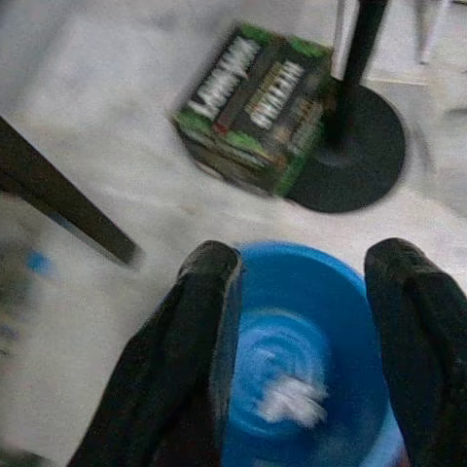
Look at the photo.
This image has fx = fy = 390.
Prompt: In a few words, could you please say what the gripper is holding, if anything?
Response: Nothing, it's open and empty.

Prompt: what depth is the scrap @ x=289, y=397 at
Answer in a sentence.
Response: The range from the camera to the scrap @ x=289, y=397 is 58.9 centimetres.

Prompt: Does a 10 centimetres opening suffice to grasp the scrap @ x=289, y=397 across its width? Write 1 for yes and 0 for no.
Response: 1

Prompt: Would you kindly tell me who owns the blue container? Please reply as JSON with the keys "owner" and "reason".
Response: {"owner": null, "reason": "The photo doesn't show who owns the blue container, so I can't tell."}

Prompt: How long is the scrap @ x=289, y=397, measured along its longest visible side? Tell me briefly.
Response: The estimated length of the scrap @ x=289, y=397 is 9.0 centimetres.

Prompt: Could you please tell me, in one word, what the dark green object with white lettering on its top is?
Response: Box

